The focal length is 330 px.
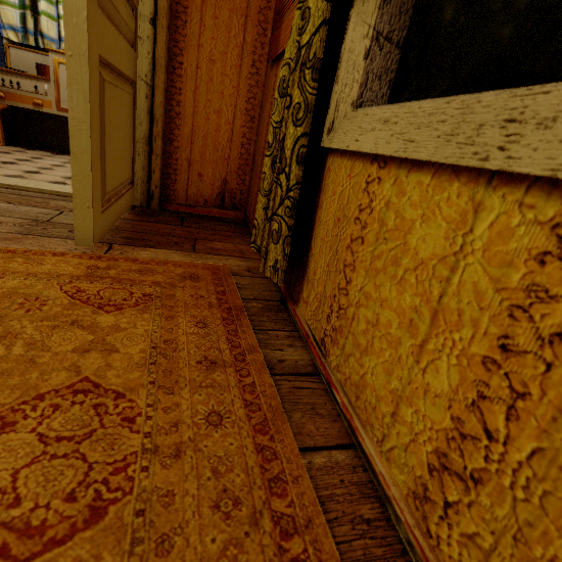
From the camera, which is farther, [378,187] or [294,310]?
[294,310]

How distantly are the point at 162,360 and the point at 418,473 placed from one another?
2.06 ft

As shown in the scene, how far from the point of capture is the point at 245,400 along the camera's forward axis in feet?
2.54

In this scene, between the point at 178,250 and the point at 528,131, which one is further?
the point at 178,250

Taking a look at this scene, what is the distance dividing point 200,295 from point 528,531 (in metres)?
1.06

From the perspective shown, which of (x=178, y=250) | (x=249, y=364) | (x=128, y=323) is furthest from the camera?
(x=178, y=250)

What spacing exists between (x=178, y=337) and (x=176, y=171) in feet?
5.65

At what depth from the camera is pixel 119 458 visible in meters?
0.58

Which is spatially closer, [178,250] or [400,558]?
[400,558]

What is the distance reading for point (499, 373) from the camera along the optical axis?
421mm

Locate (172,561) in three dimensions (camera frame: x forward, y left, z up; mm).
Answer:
(460, 154, -397)

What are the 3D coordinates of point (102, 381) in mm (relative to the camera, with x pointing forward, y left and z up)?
(743, 406, -230)

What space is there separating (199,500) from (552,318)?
0.58 metres

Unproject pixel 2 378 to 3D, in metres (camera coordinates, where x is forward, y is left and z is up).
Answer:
(0.70, 0.60, -0.21)

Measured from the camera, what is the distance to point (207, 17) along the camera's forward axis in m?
2.01

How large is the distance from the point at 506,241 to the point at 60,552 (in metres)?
0.73

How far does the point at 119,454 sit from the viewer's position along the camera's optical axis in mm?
592

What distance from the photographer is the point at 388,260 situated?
68 cm

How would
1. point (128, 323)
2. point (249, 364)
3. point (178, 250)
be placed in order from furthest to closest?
point (178, 250) → point (128, 323) → point (249, 364)

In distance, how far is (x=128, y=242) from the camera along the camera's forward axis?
1.63 meters

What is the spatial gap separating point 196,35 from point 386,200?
2.04 metres

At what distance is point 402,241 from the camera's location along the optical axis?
25.1 inches

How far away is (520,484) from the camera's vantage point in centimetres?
38
